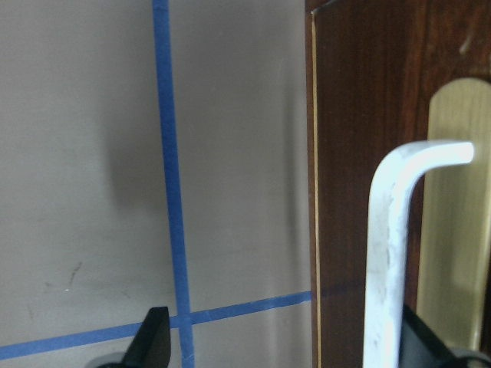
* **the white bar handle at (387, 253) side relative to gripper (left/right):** Right.
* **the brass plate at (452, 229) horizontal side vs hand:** Right.
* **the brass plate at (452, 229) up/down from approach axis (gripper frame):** 42 mm up.
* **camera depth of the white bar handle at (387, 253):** 129 mm.
